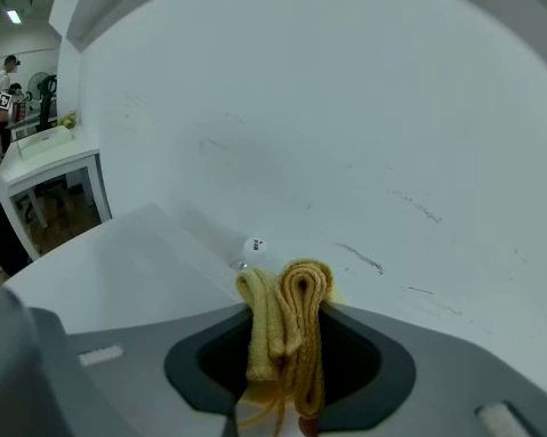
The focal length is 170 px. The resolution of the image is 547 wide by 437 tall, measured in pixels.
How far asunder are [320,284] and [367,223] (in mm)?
135

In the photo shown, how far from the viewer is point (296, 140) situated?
19.9 centimetres

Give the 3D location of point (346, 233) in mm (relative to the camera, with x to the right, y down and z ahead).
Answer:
(95, 19, 212)

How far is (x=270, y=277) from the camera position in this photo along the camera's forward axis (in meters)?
0.100

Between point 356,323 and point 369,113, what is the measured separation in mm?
189

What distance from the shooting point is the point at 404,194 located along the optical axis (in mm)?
158

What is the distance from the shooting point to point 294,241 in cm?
25.9

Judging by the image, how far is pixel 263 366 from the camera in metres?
0.072

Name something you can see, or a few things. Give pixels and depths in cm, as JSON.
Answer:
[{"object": "wall", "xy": [384, 105], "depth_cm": 13.7}, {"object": "folded yellow cloth", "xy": [295, 283], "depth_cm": 9.5}]

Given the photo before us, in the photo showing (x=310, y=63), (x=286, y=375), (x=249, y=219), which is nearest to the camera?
(x=286, y=375)

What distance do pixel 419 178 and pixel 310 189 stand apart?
13.0 centimetres

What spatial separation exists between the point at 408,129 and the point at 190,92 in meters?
0.332

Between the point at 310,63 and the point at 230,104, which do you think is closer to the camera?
the point at 310,63

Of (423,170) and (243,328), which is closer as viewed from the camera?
(243,328)

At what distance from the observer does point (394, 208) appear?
170mm

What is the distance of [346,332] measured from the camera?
0.223ft

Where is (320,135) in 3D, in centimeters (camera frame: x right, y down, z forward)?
(5.2, -9.7, 18.3)

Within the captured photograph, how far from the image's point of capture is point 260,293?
9.4 cm
